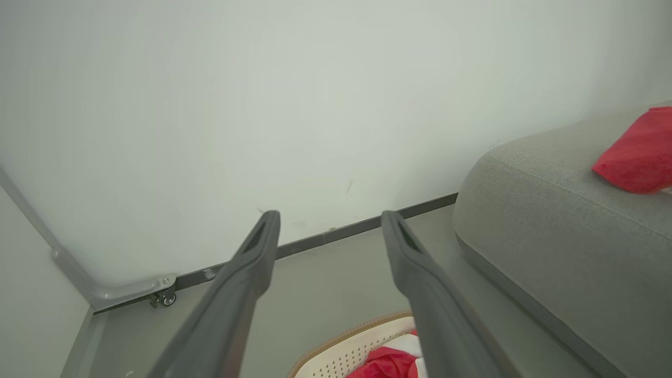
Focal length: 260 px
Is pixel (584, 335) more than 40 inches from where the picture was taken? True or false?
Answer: False
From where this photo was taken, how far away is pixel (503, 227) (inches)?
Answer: 21.2 inches
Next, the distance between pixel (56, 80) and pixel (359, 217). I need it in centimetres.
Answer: 82.0 centimetres
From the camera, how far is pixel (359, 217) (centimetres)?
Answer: 88.6 centimetres
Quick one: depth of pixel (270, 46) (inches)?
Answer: 22.1 inches
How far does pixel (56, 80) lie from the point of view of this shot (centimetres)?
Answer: 46.7 centimetres
